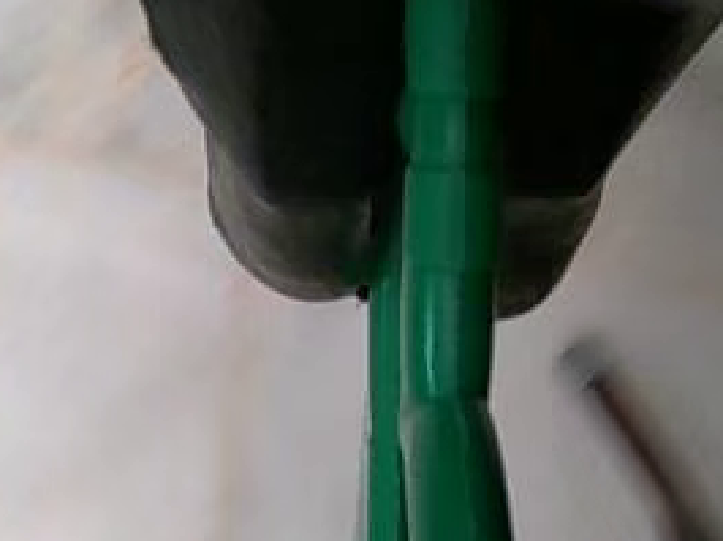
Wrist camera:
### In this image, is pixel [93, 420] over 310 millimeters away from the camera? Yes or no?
yes

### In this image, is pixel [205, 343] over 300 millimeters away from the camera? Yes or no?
yes

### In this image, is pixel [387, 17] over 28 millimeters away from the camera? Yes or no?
yes

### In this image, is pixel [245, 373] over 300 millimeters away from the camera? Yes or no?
yes

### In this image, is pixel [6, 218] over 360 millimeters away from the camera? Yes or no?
yes

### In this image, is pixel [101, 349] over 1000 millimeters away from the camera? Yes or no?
no

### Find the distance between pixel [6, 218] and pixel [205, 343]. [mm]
124 millimeters

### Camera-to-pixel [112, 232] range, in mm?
586 millimeters

